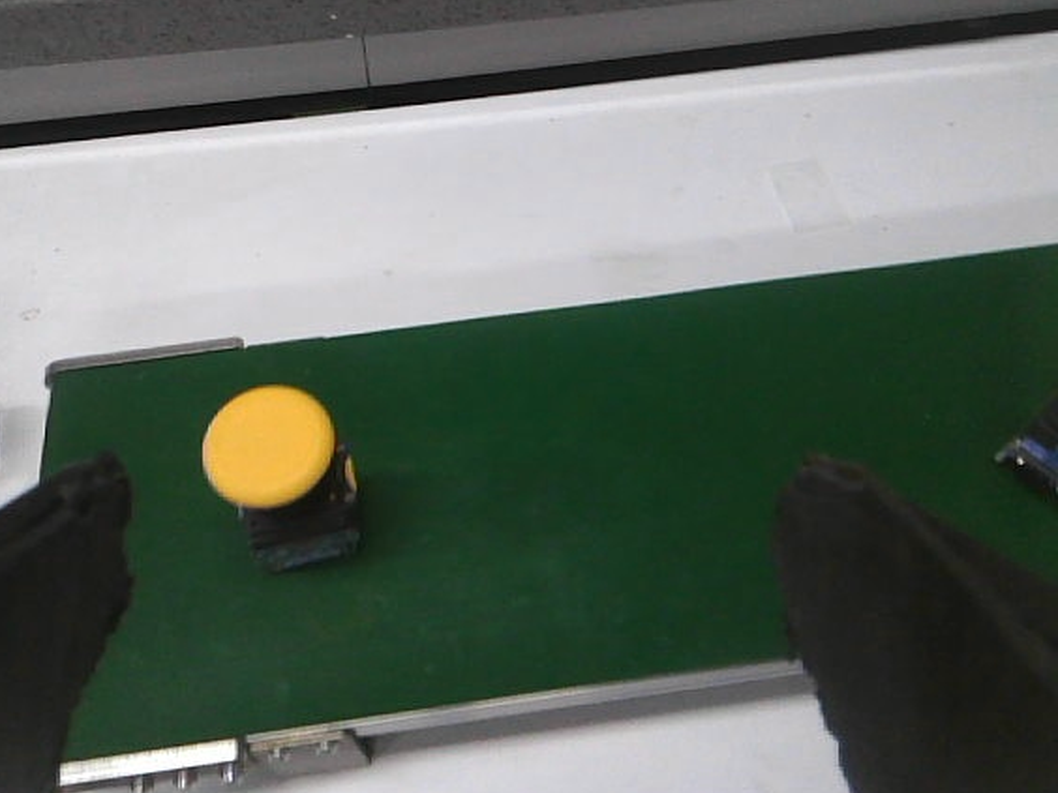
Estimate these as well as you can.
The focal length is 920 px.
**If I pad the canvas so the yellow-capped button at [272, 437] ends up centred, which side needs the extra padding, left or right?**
left

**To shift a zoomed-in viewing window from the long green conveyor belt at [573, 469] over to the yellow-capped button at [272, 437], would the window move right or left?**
left

